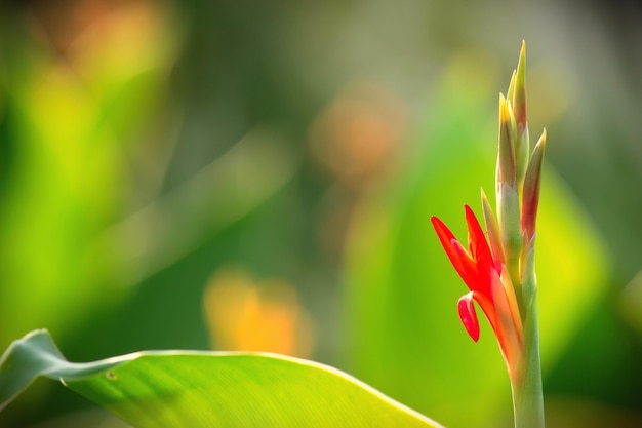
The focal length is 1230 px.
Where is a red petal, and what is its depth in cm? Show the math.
Pixel: (479, 246)
Endpoints: (467, 205), (486, 286)
Size in pixels = √((486 - 467)² + (286 - 205)²) = 83 px
Real size ≈ 4.1 cm
Depth = focal length · real size / size in pixels = 1230 · 4.1 / 83 = 60.8 cm
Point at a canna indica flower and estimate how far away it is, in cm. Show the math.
Pixel: (505, 238)
Endpoints: (511, 377), (523, 44)
Size in pixels = √((523 - 511)² + (377 - 44)²) = 333 px
Real size ≈ 15.8 cm
Depth = focal length · real size / size in pixels = 1230 · 15.8 / 333 = 58.4 cm
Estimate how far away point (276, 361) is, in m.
0.597
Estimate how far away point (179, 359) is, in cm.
60.6
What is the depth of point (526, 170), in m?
0.590
